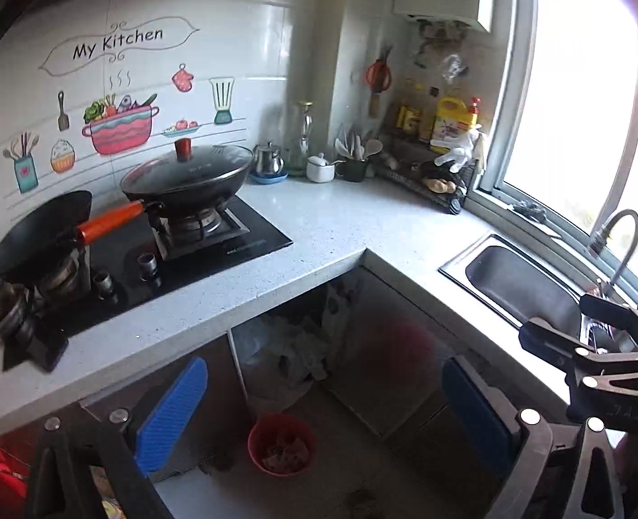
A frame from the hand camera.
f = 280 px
> How much farther than point x=469, y=377 is the small red bin @ x=252, y=442 from the camera? Tell me briefly.
Just about 65.5 centimetres.
> At what distance from the camera does the rack @ x=411, y=181 appear? Tell me briefly.
92.2 centimetres, roughly.
> What depth does the camera see the L-shaped speckled counter @ x=341, y=215 at? Tell me briefly.
Roughly 73.6 centimetres.
> From where this photo was taken, how far away is point x=296, y=381? Tell me briefly.
Roughly 98.0 centimetres from the viewpoint.
